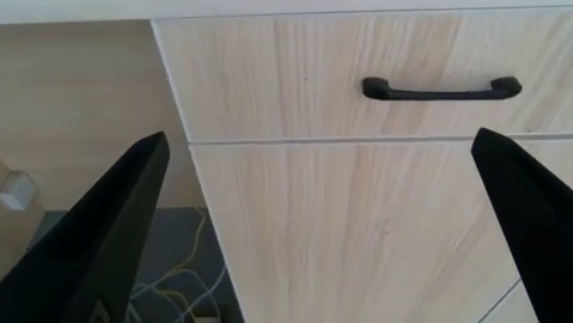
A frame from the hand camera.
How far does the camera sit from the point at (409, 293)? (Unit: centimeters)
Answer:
69 centimeters, roughly.
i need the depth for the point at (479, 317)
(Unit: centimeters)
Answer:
It's 79 centimeters away.
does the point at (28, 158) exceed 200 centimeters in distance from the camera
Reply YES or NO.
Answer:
NO
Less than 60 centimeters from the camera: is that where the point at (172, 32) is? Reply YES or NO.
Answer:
YES
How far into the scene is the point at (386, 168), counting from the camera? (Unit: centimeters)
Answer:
It's roughly 46 centimeters from the lens.
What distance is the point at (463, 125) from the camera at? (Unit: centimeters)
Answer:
About 43 centimeters from the camera.
